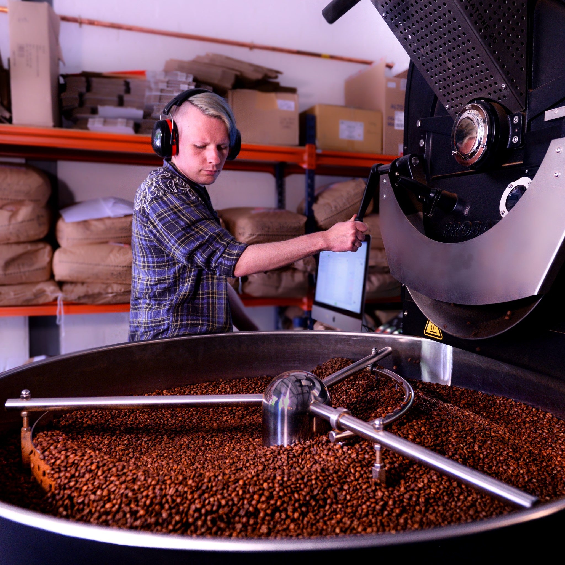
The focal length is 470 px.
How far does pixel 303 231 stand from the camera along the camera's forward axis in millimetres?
2332

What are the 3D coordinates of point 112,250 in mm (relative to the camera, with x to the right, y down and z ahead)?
(-745, -141, 2047)

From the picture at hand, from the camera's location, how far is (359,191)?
2.32 meters

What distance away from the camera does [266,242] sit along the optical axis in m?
2.22

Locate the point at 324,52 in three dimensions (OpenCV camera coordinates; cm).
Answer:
(25, -135, 275)

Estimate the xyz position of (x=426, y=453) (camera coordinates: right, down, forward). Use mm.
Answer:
(120, 142, 388)

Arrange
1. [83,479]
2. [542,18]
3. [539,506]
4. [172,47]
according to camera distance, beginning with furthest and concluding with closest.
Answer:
[172,47]
[542,18]
[83,479]
[539,506]

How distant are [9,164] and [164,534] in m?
2.16

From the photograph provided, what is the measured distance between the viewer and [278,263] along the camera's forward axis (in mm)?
1080

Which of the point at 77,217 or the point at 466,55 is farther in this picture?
the point at 77,217

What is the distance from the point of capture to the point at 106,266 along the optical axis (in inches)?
80.0

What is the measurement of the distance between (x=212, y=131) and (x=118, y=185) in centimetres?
145

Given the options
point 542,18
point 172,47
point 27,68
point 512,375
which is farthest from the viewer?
point 172,47

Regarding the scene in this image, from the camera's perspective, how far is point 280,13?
8.60 ft

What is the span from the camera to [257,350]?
0.90 metres

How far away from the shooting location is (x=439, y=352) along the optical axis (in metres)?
0.84

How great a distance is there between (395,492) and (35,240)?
6.57ft

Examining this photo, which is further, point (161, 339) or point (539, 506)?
point (161, 339)

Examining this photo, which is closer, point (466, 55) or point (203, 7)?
point (466, 55)

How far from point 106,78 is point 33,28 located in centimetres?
31

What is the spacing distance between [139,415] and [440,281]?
503 millimetres

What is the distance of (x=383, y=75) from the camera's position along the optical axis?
239 centimetres

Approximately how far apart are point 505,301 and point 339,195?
1800 mm
